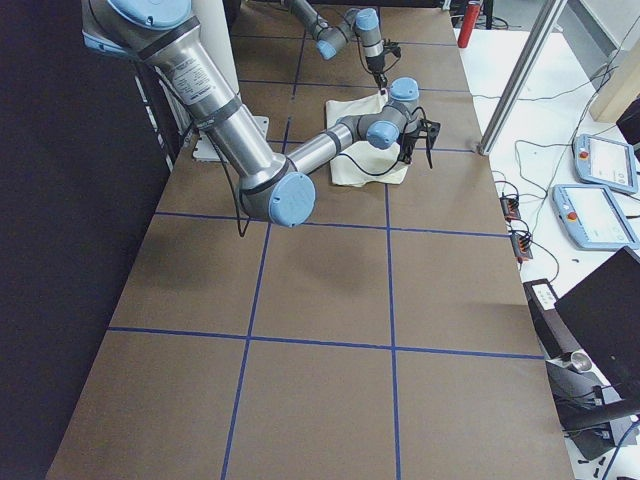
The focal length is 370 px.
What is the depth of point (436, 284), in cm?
111.6
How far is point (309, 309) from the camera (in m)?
1.06
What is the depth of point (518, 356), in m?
0.98
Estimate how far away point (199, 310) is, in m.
1.06
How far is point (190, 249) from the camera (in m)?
1.19
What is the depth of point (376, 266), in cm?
115.0
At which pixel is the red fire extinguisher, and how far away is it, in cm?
(470, 16), 196.4 cm
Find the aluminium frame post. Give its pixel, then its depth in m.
(540, 31), 1.048 m
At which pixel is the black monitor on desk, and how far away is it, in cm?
(601, 311), 86.8 cm
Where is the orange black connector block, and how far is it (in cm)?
(510, 206), 137.5 cm
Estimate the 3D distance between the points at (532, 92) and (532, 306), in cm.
127.0
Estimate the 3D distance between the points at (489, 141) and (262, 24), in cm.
140.5
